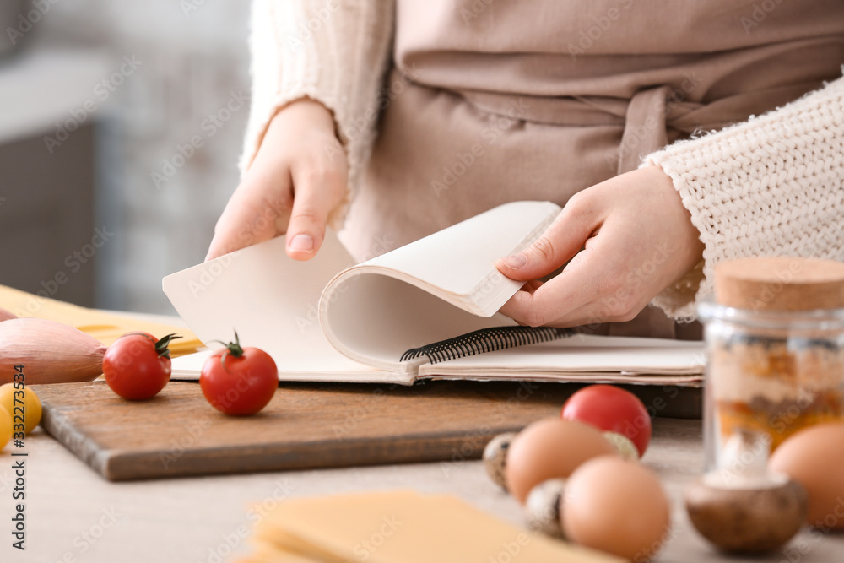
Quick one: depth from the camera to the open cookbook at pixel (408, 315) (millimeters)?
approximately 996 mm
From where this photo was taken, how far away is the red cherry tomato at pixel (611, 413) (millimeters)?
approximately 745 mm
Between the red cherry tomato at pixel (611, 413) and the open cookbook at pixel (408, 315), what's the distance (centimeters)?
approximately 28.1 cm
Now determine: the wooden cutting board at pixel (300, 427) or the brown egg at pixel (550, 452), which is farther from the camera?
the wooden cutting board
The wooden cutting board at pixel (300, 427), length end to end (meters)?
approximately 0.392 m
